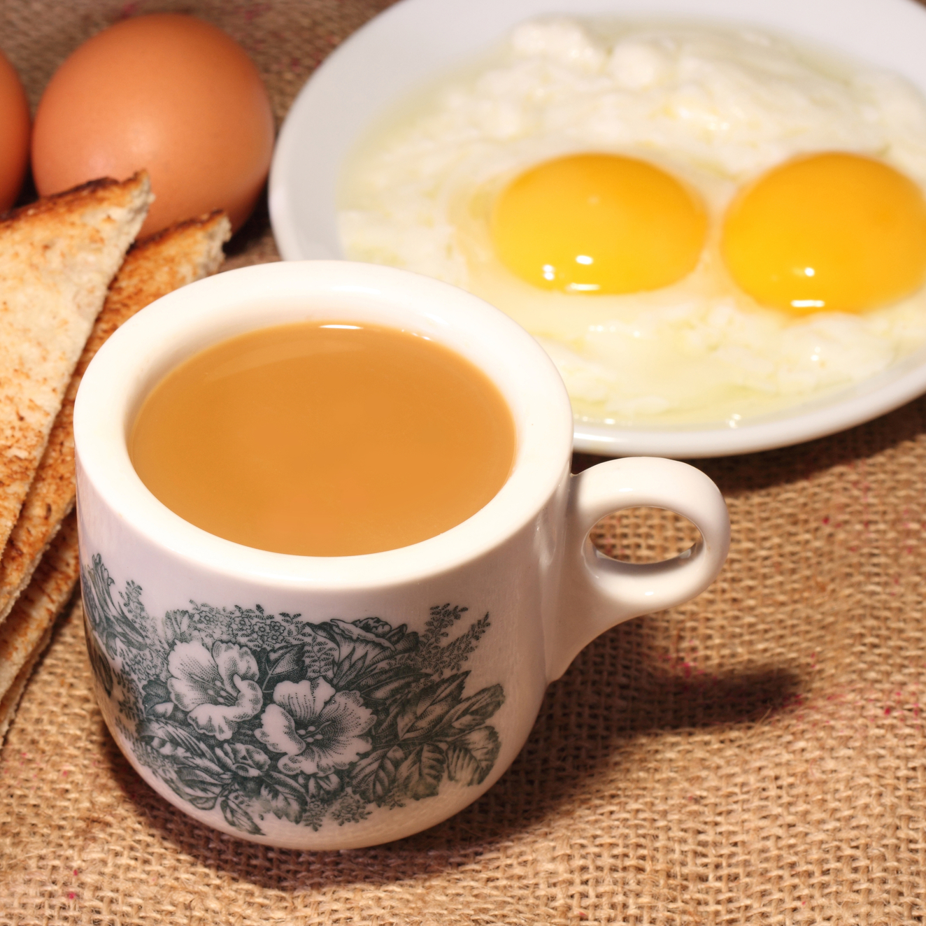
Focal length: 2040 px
How distant is the spot at <384, 59> from the ceramic mug seen at <350, 630>? (Unit: centimeters) Just the number.
Answer: 23
I want to know how far the spot at <410, 236> is from the spot at <424, 157>. (Unit: centimeters) Just the number.
Answer: 3
Give me the range from the camera to the spot at <384, 59>. (Unit: centimeters) Just the number.
Answer: 48
which one closer to camera, the ceramic mug or the spot at <363, 154>?
Answer: ceramic mug
Give the depth of the spot at <410, 236> relative to the camera. (Unit: centimeters) Just the number.
Answer: 44
Give me the range from the camera to the spot at <424, 157>. (Unit: centimeters) Just the number.
Answer: 47
